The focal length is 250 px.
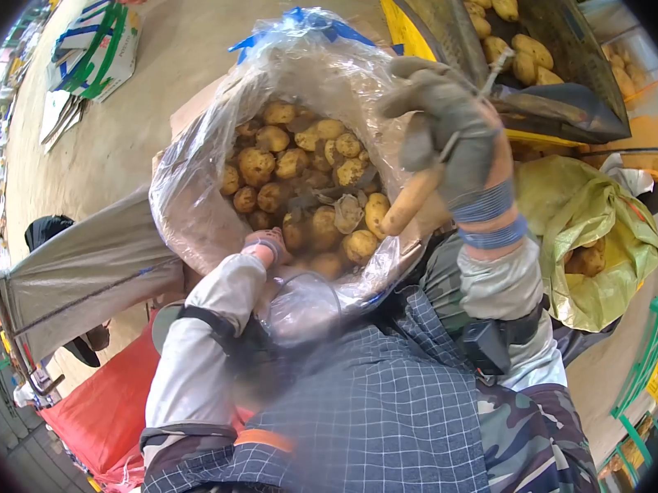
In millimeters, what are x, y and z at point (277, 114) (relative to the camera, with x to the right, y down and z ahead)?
(-127, -326, 554)

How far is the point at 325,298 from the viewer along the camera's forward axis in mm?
411

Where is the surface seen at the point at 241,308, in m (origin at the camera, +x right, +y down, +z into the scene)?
(-0.123, 0.086, 0.334)

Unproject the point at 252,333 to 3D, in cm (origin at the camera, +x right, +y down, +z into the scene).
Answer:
(-13.7, 15.3, 41.8)

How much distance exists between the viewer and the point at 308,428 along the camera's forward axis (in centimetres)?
18.2

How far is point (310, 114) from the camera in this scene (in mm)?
600

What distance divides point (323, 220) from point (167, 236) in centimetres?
33.8

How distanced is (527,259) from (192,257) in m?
0.481

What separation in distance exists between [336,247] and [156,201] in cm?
40.1

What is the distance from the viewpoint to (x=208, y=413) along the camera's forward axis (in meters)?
0.189

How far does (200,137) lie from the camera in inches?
15.18

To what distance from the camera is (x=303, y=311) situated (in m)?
0.396

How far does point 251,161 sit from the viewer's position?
0.570 metres

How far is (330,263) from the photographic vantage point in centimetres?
55.4

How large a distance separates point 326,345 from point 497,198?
33.5cm

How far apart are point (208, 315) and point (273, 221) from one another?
0.358 m

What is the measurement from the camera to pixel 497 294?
0.184 metres
